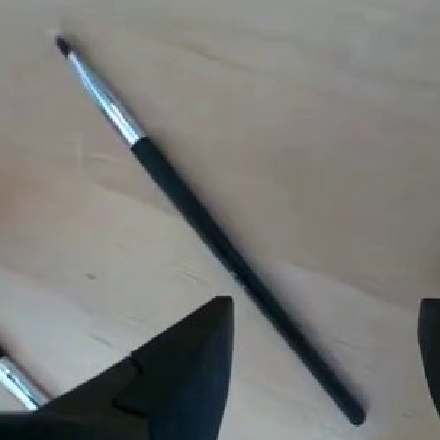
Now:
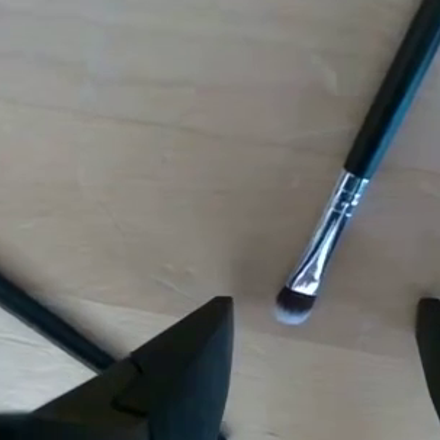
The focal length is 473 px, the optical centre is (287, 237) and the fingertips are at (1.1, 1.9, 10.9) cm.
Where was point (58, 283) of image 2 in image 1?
[261, 239]
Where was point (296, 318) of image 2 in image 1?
out of view
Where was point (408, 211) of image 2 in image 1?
out of view
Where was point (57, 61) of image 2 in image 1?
[325, 51]
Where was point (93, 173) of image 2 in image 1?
[319, 149]
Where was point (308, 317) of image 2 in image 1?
out of view
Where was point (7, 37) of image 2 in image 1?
[291, 26]
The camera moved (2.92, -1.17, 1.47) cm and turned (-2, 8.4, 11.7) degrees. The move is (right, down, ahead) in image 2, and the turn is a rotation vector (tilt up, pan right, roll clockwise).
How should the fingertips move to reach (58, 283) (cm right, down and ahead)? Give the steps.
Match in image 1: (261, 239)
Lens distortion: small
Corrected for the turn = (261, 239) rotated by (2, -8.4, -11.7) degrees = (190, 235)
Disparity in x = 190 - 58 = 132 px
Pixels from centre = 190 - 287 = -97 px
Depth = (focal length * move right - pixels from centre * move ahead) / disparity = (473 * 2.92 - (-97) * 1.47) / 132 = (1381.16 - (-142.59)) / 132 = 1523.75 / 132 = 11.5 cm
Right of the camera = (x - centre x) * depth / focal length = (58 - 287) * 11.5 / 473 = -5.6 cm
Down from the camera = (y - centre y) * depth / focal length = (283 - 237) * 11.5 / 473 = 1.1 cm
Offset = (right, down, depth) - fingertips = (-5.6, 1.1, 11.5) - (1.1, 1.9, 10.9) = (-6.7, -0.8, 0.6) cm
Between the fingers? no
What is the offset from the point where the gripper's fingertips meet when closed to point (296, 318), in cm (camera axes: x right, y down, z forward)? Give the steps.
Match in image 1: out of view, so can't triangulate
Depth by eye ~ 11.1 cm
Right of the camera = (x - centre x) * depth / focal length = (296 - 287) * 11.1 / 473 = 0.2 cm
Down from the camera = (y - centre y) * depth / focal length = (318 - 237) * 11.1 / 473 = 1.9 cm
Offset = (right, down, depth) - fingertips = (0.2, 1.9, 11.1) - (1.1, 1.9, 10.9) = (-0.9, 0.0, 0.2) cm
Between the fingers? yes
